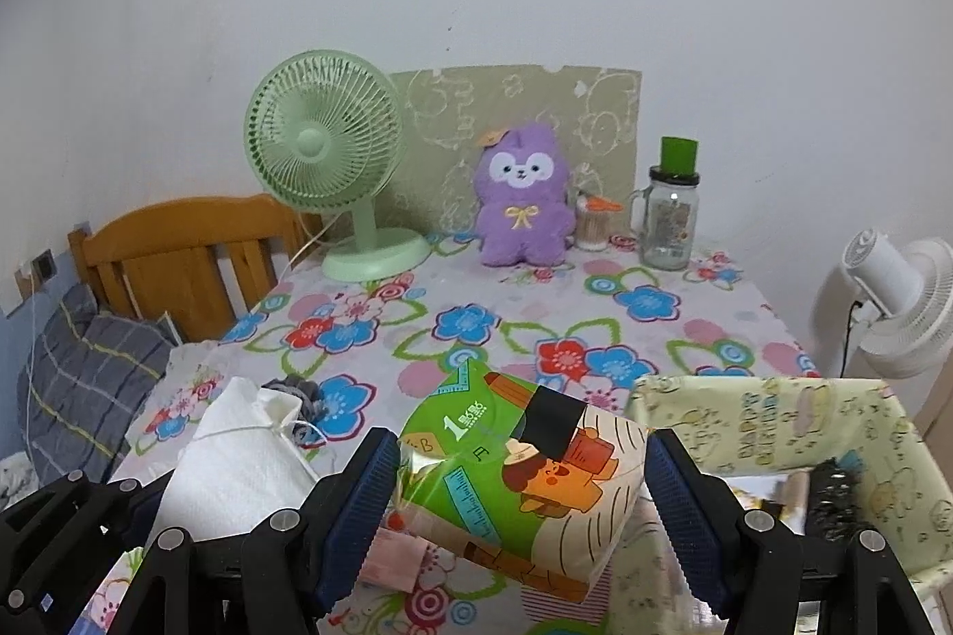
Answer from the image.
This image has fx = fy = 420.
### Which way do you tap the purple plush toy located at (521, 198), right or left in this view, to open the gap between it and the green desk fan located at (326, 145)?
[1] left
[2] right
[2]

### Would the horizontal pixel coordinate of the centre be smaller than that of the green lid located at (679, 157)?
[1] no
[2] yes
[2]

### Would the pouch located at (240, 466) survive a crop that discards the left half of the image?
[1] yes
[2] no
[2]

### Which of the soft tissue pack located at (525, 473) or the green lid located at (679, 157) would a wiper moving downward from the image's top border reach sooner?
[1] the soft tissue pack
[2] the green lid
[2]

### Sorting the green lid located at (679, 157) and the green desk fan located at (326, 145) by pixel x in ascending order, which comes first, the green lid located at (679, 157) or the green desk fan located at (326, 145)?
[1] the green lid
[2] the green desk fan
[2]

